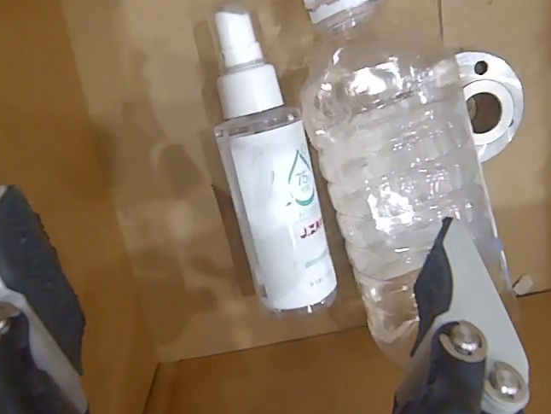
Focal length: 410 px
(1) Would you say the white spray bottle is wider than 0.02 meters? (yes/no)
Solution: Yes
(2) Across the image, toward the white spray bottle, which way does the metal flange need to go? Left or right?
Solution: left
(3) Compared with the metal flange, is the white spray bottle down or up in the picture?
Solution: down
